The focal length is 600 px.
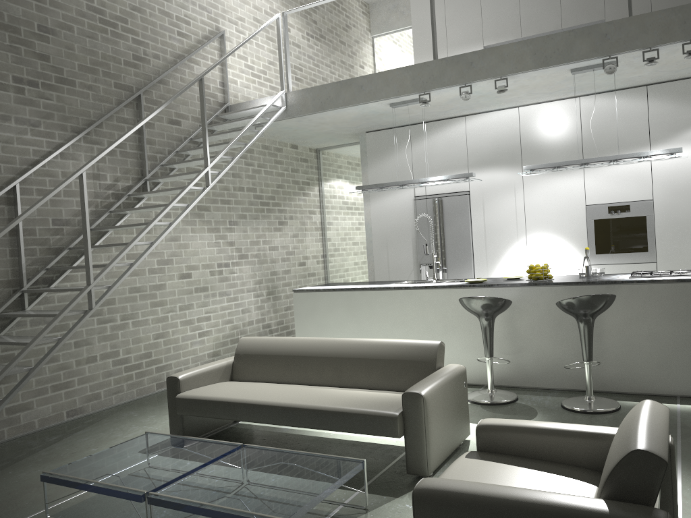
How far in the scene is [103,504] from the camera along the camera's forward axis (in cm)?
351

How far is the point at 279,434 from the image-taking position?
15.3ft

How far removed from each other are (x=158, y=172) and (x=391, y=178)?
10.3 feet

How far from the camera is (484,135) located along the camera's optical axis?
24.6 ft

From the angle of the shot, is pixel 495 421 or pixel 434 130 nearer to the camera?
pixel 495 421

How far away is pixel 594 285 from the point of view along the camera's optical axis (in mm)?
5208

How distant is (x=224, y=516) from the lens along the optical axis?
270 cm

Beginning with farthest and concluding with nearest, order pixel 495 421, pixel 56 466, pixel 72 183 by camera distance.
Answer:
pixel 72 183, pixel 56 466, pixel 495 421

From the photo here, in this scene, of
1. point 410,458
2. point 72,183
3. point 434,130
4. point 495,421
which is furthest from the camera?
point 434,130

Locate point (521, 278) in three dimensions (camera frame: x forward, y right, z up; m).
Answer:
(6.16, 1.81, -0.20)

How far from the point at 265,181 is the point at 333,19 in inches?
144

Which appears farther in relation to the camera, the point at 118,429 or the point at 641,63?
the point at 641,63

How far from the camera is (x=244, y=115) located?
7355 millimetres

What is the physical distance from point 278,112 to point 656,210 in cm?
441

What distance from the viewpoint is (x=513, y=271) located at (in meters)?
7.42

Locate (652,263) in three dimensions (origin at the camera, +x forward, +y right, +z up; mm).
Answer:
(6671, 3427, -49)

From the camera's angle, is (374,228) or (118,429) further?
(374,228)

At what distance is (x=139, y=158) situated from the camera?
631cm

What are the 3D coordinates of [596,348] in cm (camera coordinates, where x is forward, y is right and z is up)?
(522, 219, -78)

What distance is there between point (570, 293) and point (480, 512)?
366cm

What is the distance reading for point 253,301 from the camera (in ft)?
25.9

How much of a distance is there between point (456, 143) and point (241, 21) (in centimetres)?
328

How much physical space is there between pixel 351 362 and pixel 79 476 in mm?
1948
